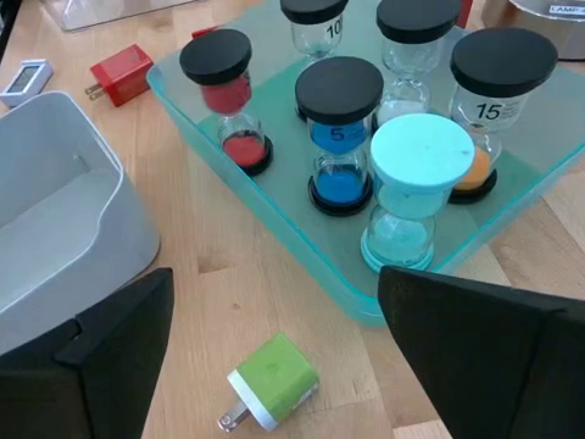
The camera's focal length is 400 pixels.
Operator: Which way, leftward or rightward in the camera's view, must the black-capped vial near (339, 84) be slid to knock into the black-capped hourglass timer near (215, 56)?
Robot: leftward
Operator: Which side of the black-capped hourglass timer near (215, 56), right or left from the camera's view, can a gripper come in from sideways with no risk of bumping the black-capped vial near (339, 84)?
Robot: left
